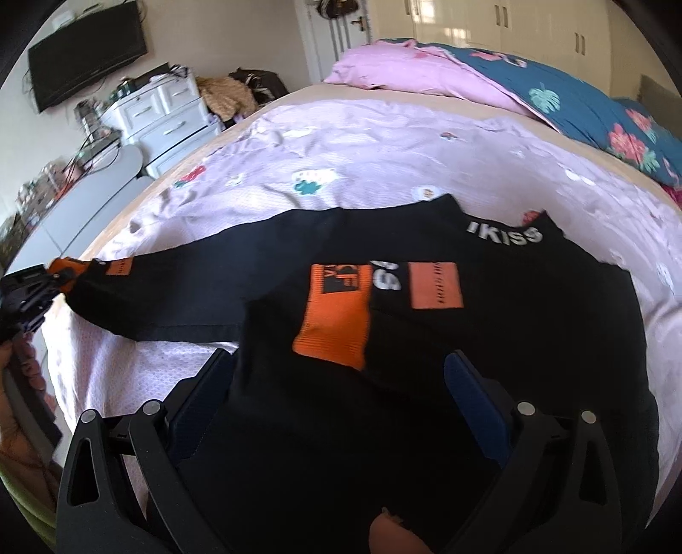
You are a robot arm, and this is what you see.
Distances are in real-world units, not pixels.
Tell me the distance between the spot at (171, 121) and the spot at (393, 472). Answer in a sentence.
My estimate is 164.8cm.
Which is closer: the spot at (402, 455), the spot at (238, 160)? Tell me briefly.
The spot at (402, 455), it seems.
In this picture, how far from the camera is the spot at (424, 234)? Answer in a sentence.
The spot at (424, 234) sits about 24.2cm away.
Depth estimate for the spot at (393, 494), please. Answer in a sentence.
It's 11.0cm away.
Find the distance between the spot at (166, 412) and the camera. Answer in a sentence.
It's roughly 6.2cm from the lens.
Report the depth value at the spot at (393, 472). Answer in a sentence.
The depth is 12.0cm.
what is distance between the spot at (238, 160) and the spot at (393, 494)
Answer in a sentence.
The distance is about 53.5cm.
the depth at the spot at (171, 121)? Answer in a sentence.
The spot at (171, 121) sits about 102.8cm away.
